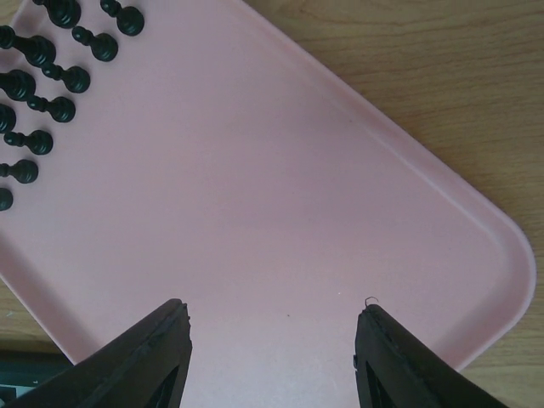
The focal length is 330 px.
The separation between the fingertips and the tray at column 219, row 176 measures 0.105 m.
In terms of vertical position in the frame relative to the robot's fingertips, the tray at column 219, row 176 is further up.
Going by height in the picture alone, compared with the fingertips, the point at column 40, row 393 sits lower.
